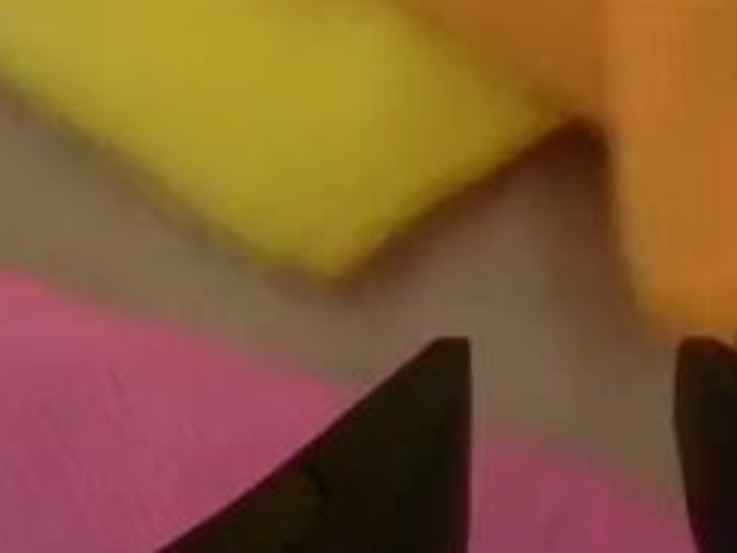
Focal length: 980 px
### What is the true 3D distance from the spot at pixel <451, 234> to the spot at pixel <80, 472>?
Roughly 0.060 m.

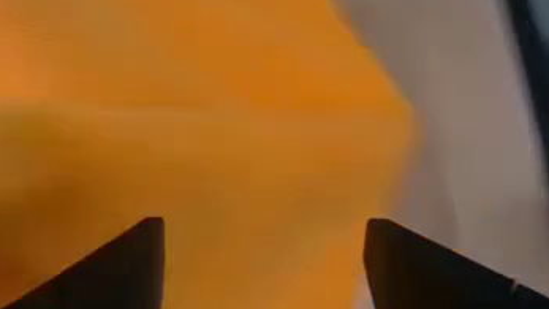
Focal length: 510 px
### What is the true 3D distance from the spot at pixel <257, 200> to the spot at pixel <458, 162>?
Roughly 0.107 m.

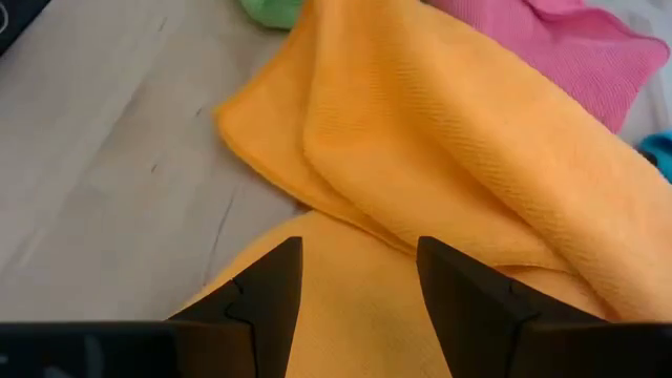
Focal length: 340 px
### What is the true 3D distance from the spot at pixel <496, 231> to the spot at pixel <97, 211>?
Roughly 0.166 m.

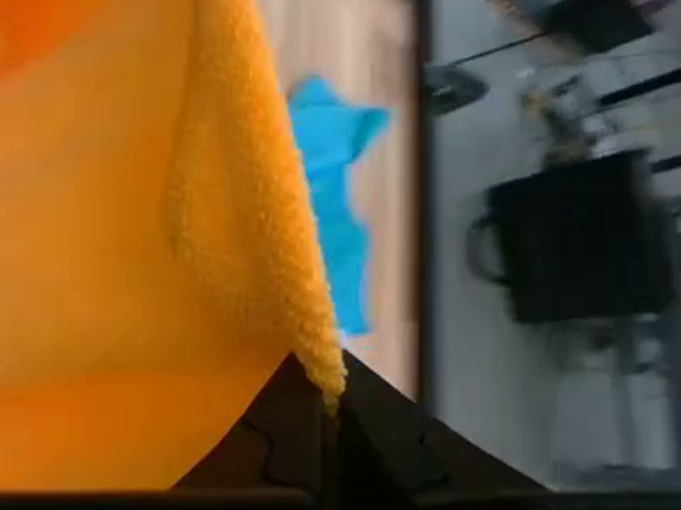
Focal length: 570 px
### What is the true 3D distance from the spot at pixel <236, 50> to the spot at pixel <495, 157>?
Roughly 2.725 m.

